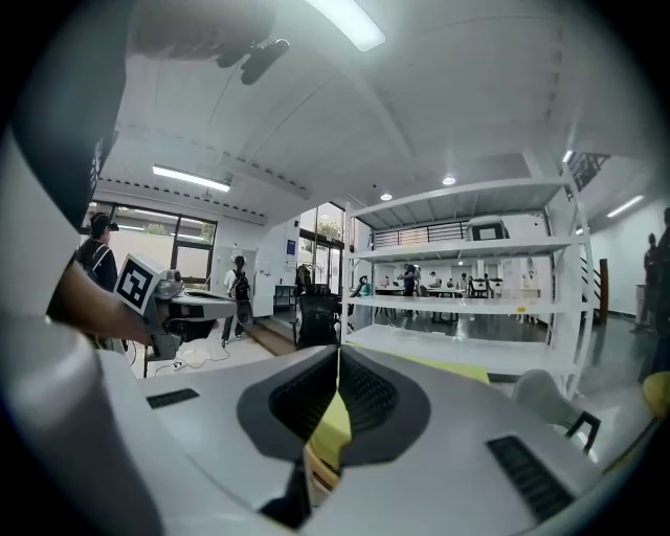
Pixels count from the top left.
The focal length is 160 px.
Q1. please estimate depth for the point at (418, 217)
Answer in a sentence.
A1. That's 5 feet.

Q2. What is the distance between the point at (418, 217) and the point at (207, 203), measured point to point? Tell me briefly.
A2. Approximately 15 feet.

Q3. How far is the point at (229, 220) from the point at (298, 205)? Answer in a sentence.
A3. I get 7 feet.

Q4. Tell me how far it is between the point at (276, 232) and the point at (225, 361). Tell me briefly.
A4. Best guess: 13 feet.

Q5. Where along the depth axis is the point at (207, 203), counting from the camera? Tell me briefly.
A5. Maybe 11 feet.

Q6. am i right that the point at (298, 205) is further from camera than the point at (338, 179)
Yes or no?
A6. yes

Q7. Let me know how far beyond the point at (229, 220) the point at (276, 232) sits along the viewing direction. Tell me briefly.
A7. 3 feet behind.

Q8. Range to the point at (225, 361)? Tell me briefly.
A8. Maybe 6 feet.

